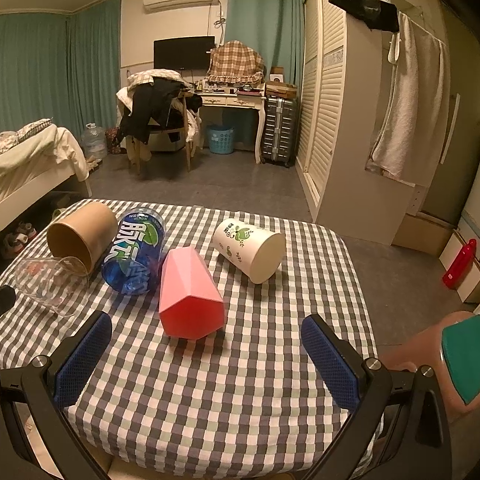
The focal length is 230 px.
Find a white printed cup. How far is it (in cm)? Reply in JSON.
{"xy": [257, 250], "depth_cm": 25.8}
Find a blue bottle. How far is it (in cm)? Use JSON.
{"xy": [130, 268], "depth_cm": 24.5}
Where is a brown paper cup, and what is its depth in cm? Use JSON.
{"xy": [85, 234], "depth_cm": 26.4}
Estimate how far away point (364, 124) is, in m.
0.83
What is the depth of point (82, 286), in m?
0.28
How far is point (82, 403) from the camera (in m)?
0.16
